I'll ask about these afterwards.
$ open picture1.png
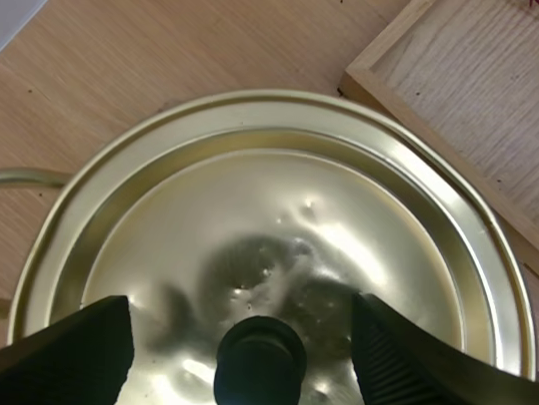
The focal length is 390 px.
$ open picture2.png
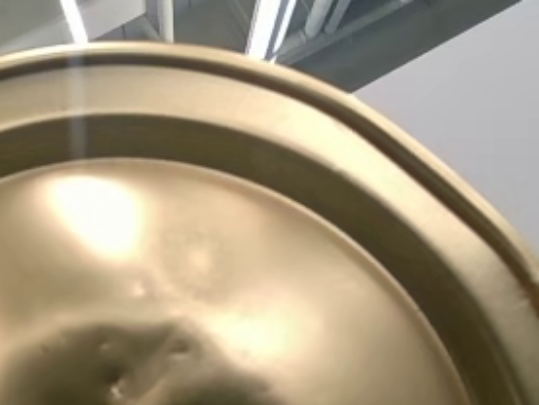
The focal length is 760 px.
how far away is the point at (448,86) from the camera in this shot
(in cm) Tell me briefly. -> 34.7 centimeters or so.
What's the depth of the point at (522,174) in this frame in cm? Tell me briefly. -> Roughly 33.9 centimeters from the viewpoint.
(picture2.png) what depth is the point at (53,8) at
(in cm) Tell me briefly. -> 55.7 centimeters, roughly.
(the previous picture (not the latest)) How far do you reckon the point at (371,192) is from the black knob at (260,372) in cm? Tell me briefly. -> ~6.7 centimeters
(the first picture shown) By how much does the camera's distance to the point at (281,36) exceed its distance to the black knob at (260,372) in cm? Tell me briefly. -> 10.6 centimeters more distance.
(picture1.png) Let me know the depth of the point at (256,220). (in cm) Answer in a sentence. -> That's 12.9 centimeters.
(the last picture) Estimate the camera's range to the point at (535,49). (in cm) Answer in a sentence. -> It's about 34.6 centimeters away.
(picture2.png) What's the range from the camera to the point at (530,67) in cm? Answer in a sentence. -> I'd say 34.5 centimeters.
